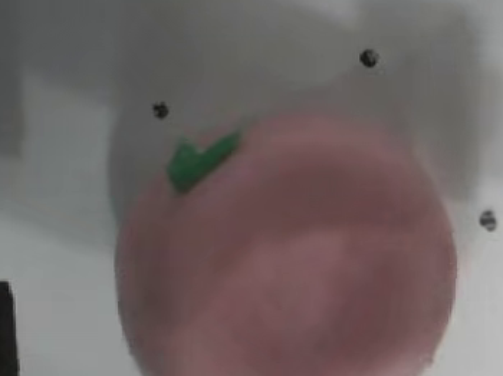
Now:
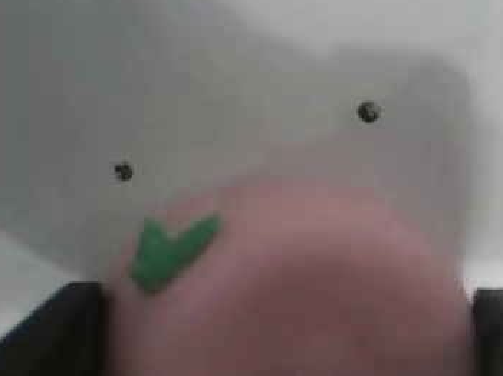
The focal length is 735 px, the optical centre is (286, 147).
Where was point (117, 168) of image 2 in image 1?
[155, 107]
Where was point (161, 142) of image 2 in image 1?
[192, 85]
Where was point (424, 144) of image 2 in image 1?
[417, 86]
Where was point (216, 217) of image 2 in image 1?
[236, 134]
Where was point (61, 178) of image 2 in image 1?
[106, 116]
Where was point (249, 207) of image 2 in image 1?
[269, 132]
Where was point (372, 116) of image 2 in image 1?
[373, 62]
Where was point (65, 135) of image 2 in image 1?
[110, 78]
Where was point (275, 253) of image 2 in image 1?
[292, 165]
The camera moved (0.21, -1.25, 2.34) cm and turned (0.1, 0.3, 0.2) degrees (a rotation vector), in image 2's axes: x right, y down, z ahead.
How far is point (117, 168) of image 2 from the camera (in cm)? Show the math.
Same point in image 1: (155, 107)
Lens distortion: small
Corrected for the turn = (155, 107) rotated by (-0.1, -0.3, -0.2) degrees = (151, 109)
Parallax in y = 109 - 168 = -59 px
Pixels from centre = 109 - 147 = -38 px
Depth = (focal length * move down - pixels from centre * move ahead) / parallax = (735 * (-1.25) - (-38) * 2.34) / (-59) = (-918.75 - (-88.92)) / (-59) = -829.83 / (-59) = 14.1 cm
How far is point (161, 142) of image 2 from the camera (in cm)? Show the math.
Same point in image 1: (192, 85)
Lens distortion: small
Corrected for the turn = (192, 85) rotated by (-0.1, -0.3, -0.2) degrees = (188, 87)
Parallax in y = 87 - 142 = -55 px
Pixels from centre = 87 - 147 = -60 px
Depth = (focal length * move down - pixels from centre * move ahead) / parallax = (735 * (-1.25) - (-60) * 2.34) / (-55) = (-918.75 - (-140.4)) / (-55) = -778.35 / (-55) = 14.2 cm
